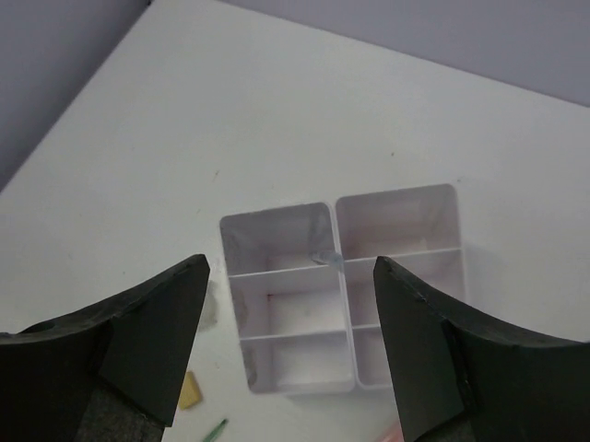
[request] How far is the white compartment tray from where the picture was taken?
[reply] 35.7 centimeters
